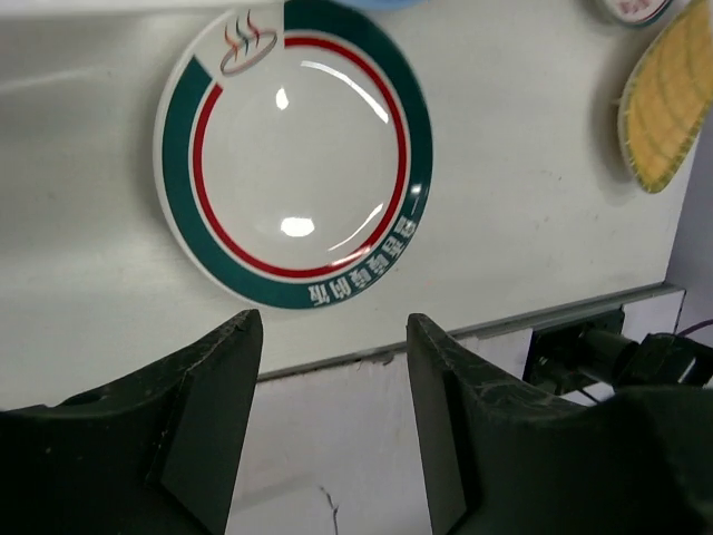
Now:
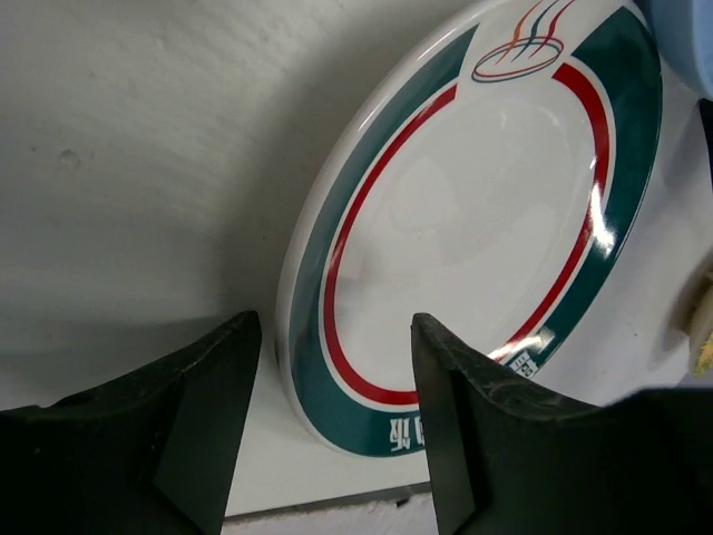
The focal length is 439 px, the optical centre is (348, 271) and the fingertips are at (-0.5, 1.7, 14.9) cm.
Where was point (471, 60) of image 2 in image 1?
[214, 68]
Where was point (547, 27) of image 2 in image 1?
[248, 28]
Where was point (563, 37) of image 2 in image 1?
[267, 27]
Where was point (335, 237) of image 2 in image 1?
[199, 207]
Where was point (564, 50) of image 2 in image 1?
[277, 31]
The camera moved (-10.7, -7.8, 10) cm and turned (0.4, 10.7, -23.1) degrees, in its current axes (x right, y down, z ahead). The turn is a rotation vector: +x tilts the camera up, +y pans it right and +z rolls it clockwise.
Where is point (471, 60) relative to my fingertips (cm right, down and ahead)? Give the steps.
Same point in image 1: (214, 68)
Lens distortion: small
Corrected for the turn = (214, 68) rotated by (-0.4, -10.7, 23.1) degrees = (220, 5)
Shift in x = 220 - 471 = -251 px
Pixels from centre = 220 - 348 = -128 px
Depth = (focal length * move right - pixels from centre * move ahead) / shift = (439 * (-10.7) - (-128) * 10) / (-251) = (-4697.3 - (-1280)) / (-251) = -3417.3 / (-251) = 13.6 cm
Right of the camera = (x - centre x) * depth / focal length = (471 - 348) * 13.6 / 439 = 3.8 cm
Down from the camera = (y - centre y) * depth / focal length = (60 - 271) * 13.6 / 439 = -6.5 cm
Offset = (right, down, depth) - fingertips = (3.8, -6.5, 13.6) - (-0.5, 1.7, 14.9) = (4.3, -8.2, -1.3) cm
Would closing now pinch that exact spot? no
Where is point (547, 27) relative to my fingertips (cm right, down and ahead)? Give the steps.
Same point in image 1: (248, 28)
Lens distortion: small
Corrected for the turn = (248, 28) rotated by (-0.4, -10.7, 23.1) degrees = (270, -15)
Shift in x = 270 - 547 = -277 px
Pixels from centre = 270 - 348 = -78 px
Depth = (focal length * move right - pixels from centre * move ahead) / shift = (439 * (-10.7) - (-78) * 10) / (-277) = (-4697.3 - (-780)) / (-277) = -3917.3 / (-277) = 14.1 cm
Right of the camera ~ 6.6 cm
Down from the camera ~ -7.9 cm
Offset = (right, down, depth) - fingertips = (6.6, -7.9, 14.1) - (-0.5, 1.7, 14.9) = (7.1, -9.6, -0.8) cm
Would closing now pinch that exact spot? no
